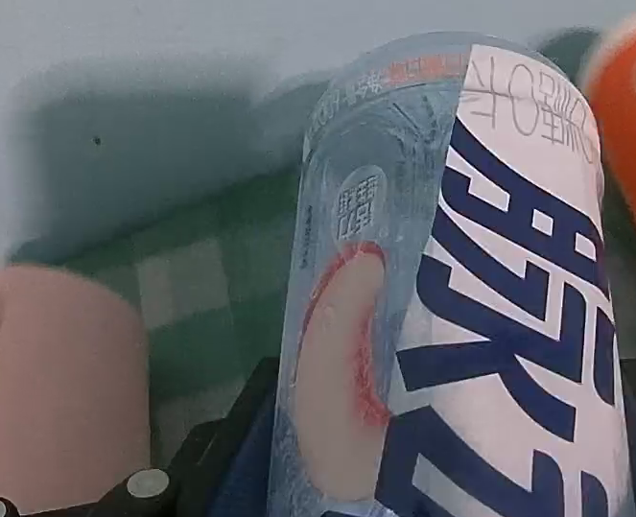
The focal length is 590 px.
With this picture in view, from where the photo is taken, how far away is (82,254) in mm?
236

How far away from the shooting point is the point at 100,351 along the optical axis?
15.7cm

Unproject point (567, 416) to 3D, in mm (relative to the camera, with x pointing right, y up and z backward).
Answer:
(34, -23, -75)

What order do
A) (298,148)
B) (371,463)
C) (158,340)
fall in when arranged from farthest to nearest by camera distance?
(298,148) → (158,340) → (371,463)

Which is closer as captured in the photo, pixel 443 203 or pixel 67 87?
pixel 443 203

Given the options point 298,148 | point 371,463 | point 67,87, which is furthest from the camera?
point 298,148

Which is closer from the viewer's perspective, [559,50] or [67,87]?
[67,87]

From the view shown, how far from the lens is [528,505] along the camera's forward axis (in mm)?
68

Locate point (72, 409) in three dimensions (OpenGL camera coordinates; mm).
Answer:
(-65, -39, -141)

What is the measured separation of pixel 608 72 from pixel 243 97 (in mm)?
130

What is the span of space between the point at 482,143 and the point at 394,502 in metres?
0.06

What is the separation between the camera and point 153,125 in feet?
0.67

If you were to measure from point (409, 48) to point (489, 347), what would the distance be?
64mm

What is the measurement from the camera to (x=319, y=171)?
11.4cm

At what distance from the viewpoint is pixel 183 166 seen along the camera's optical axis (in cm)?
22.4

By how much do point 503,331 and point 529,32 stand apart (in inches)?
6.96

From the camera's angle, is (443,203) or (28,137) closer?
(443,203)

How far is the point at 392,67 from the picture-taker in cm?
10.9

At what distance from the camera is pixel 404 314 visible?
0.08m

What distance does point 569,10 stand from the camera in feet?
0.68

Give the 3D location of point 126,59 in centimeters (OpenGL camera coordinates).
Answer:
(-6.5, 6.2, -17.8)

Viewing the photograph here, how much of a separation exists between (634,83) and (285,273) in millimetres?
138
